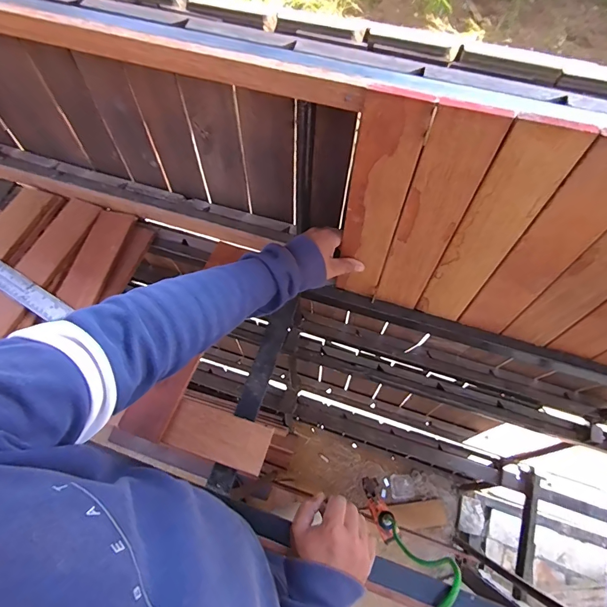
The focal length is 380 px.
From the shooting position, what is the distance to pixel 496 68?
362 millimetres

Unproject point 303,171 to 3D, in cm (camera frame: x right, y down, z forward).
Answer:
(0.0, -17.2, 49.1)

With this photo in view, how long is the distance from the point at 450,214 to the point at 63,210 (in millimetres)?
661

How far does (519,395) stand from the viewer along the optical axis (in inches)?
30.25

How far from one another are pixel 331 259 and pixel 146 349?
0.897 ft

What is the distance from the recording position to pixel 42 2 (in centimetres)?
42.4

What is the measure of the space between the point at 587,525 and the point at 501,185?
1360mm

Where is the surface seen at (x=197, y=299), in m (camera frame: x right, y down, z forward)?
(-0.114, -0.004, 0.406)

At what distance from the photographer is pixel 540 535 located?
48.95 inches

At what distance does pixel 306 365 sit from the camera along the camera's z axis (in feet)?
3.489

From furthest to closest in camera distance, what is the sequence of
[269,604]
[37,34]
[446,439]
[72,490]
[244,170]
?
1. [446,439]
2. [244,170]
3. [37,34]
4. [269,604]
5. [72,490]

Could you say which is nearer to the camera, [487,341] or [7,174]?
[487,341]

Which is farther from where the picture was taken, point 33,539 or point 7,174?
point 7,174

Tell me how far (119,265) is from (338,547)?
1.781 feet

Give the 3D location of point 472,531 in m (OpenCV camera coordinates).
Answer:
(0.537, 0.723, 1.196)

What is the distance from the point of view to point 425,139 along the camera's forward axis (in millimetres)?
363

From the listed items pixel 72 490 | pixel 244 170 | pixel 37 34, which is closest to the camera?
pixel 72 490

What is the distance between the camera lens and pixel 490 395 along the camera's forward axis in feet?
2.593

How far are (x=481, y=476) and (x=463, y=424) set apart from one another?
167 mm

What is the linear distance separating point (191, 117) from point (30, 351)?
1.246 feet

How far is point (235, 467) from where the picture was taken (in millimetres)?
520

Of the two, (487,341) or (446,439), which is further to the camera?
(446,439)

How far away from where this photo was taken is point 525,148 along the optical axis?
345 millimetres
